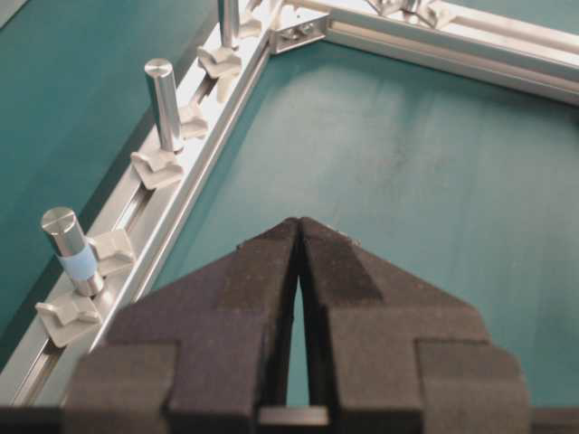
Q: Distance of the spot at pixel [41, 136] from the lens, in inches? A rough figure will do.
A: 13
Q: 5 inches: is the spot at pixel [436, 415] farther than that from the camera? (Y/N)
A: N.
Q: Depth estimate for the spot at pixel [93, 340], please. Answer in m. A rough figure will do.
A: 0.24
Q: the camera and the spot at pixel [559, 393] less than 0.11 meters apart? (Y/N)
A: N.
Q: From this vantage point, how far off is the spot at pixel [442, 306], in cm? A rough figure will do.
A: 8
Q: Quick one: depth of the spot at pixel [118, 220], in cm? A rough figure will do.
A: 27
